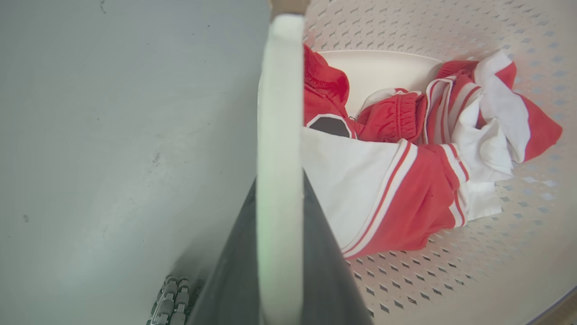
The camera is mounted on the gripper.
Calculate the distance from the spot at (430,39) to the spot at (400,117). Give it in inches. A rough figure will do.
My estimate is 4 inches.
Find the depth of the spot at (452,78). Give it in inches. A rough figure will do.
Maybe 9 inches.
Tell me if the spot at (100,53) is beyond 20 inches from the camera. Return a boolean.
False
how far away is the spot at (347,39) from the spot at (100,53)
Give it in inches. A rough figure will do.
Approximately 10 inches.
How far from the camera would you say the spot at (427,110) is in inches? A rough figure will do.
That's 9 inches.
Would you say the spot at (430,39) lies more than 18 inches from where the camera is? Return a boolean.
False
Could you estimate how far the spot at (109,242) is from the camera in inches? A rough figure will do.
8 inches from the camera.
